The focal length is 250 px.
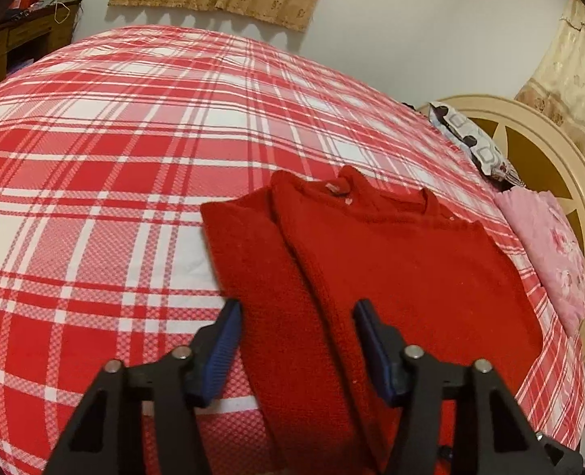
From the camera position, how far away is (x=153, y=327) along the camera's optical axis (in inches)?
3.51

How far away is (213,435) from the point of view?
70 mm

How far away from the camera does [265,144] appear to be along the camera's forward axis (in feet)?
0.670

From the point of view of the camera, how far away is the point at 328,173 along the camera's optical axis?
216mm

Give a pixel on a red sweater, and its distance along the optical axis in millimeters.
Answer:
[384, 264], 152 millimeters

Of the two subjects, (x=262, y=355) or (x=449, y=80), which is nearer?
(x=262, y=355)

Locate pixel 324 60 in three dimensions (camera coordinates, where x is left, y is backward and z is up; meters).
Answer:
(-0.215, -1.387, 1.232)

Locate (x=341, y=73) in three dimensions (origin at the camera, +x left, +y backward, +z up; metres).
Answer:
(-0.188, -0.807, 0.647)

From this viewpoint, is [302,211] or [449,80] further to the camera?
[449,80]

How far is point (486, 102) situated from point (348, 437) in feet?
5.018

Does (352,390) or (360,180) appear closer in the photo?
(352,390)

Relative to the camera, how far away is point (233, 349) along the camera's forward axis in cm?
9.1

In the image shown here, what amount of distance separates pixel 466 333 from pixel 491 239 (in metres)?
0.203

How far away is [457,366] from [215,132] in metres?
0.223

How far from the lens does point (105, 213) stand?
10.8cm

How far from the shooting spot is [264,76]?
363 mm

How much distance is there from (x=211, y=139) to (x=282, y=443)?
0.204 m

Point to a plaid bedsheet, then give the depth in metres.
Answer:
(102, 166), 0.124 metres

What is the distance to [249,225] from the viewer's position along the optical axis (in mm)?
124
